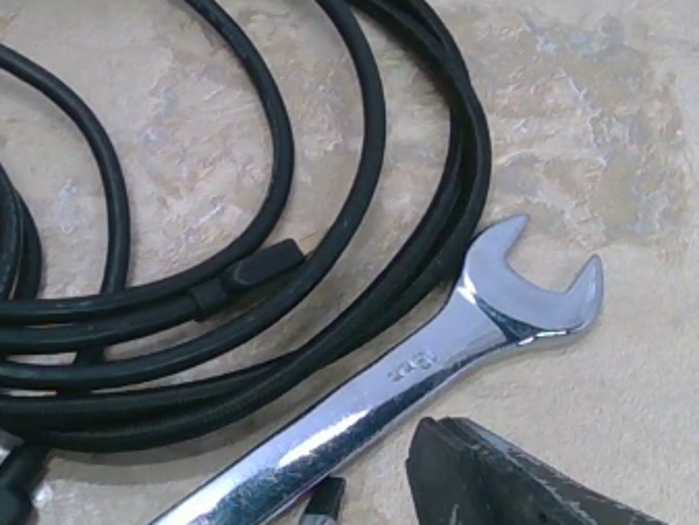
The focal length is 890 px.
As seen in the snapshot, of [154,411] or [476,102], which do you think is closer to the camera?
[154,411]

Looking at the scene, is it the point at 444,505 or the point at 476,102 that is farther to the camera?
the point at 476,102

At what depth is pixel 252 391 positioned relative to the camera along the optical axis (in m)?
0.183

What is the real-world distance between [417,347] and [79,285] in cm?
8.0

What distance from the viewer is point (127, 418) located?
17.7 cm

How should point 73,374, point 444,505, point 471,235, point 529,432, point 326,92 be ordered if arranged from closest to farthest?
1. point 444,505
2. point 73,374
3. point 529,432
4. point 471,235
5. point 326,92

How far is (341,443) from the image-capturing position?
19.1 centimetres

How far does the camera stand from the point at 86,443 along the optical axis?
0.176 m

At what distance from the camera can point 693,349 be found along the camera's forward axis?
220mm

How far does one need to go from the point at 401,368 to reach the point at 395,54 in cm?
9.7

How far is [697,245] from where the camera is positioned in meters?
0.236

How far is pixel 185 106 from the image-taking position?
0.237m

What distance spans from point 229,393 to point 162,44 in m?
0.112

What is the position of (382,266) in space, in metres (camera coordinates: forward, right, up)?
(0.220, 0.007, -0.001)

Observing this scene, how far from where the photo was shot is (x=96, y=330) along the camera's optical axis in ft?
0.592

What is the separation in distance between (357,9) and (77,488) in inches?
6.18

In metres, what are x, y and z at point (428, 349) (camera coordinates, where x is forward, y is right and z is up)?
(0.205, 0.017, -0.020)

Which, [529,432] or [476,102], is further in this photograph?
[476,102]

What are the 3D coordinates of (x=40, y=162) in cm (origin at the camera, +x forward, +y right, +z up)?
(22.1, -8.0, 2.6)

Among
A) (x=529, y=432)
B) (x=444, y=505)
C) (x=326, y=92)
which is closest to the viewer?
(x=444, y=505)

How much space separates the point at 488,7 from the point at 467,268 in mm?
95

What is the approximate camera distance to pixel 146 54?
24.4 cm

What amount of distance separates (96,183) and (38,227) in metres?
0.019
